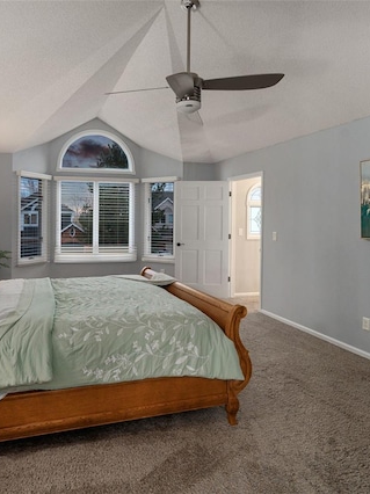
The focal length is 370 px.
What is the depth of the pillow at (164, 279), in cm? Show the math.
Edges: (151, 274), (174, 282)
True size ≈ 22.7 cm
Apparent size = √((174 - 151)² + (282 - 274)²) = 24 px
Depth = focal length · true size / apparent size = 370 · 22.7 / 24 = 350.0 cm
